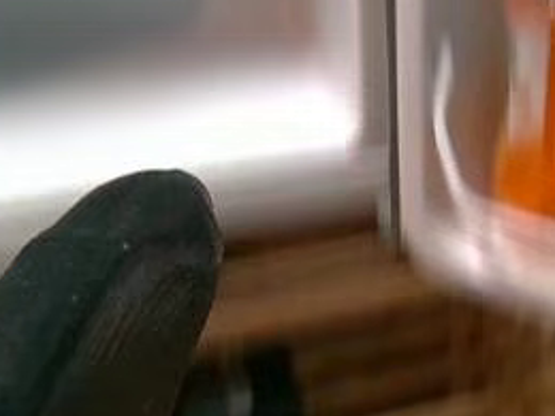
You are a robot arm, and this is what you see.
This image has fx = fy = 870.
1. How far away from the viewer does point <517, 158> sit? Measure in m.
0.269 meters.
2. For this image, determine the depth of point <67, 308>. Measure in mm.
71 millimeters.
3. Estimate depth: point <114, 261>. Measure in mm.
76 millimeters.
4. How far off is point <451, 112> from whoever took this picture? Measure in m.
0.273 meters.
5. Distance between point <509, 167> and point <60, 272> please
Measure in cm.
22.0 centimeters.
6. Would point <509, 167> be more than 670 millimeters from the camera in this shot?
No.
